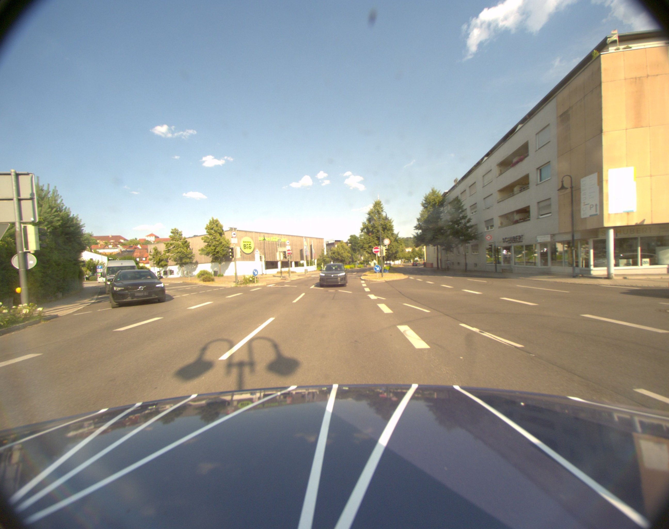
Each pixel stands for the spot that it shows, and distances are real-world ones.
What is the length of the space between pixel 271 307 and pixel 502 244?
26064mm

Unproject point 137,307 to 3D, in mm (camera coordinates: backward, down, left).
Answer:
(-10860, 1847, 9154)

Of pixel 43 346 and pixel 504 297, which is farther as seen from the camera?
pixel 504 297

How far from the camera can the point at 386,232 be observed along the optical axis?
36550mm

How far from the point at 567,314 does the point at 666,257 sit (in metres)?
16.6

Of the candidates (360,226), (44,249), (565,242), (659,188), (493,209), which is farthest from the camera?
(360,226)

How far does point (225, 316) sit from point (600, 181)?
21059 millimetres

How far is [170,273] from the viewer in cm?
5304

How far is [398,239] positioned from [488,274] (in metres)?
16.3

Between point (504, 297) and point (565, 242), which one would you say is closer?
point (504, 297)

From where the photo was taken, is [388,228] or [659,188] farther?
[388,228]

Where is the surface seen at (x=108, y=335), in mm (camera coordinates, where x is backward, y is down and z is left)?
(-6242, 1809, 6033)

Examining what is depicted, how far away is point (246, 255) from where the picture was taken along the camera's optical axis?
4308cm

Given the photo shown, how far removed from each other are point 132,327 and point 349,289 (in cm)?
1056

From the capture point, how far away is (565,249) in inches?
692

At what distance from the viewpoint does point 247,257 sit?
142 feet

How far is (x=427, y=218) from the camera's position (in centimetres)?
4135

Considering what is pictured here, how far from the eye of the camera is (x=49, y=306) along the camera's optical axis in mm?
12352

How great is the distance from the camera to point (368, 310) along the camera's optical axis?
8307 mm

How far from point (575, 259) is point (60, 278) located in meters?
33.9

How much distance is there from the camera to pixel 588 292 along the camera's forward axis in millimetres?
10719

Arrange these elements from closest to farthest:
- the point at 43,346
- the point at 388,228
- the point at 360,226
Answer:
the point at 43,346 < the point at 388,228 < the point at 360,226

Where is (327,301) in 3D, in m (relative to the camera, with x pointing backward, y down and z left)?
(-10.73, 1.57, 0.38)
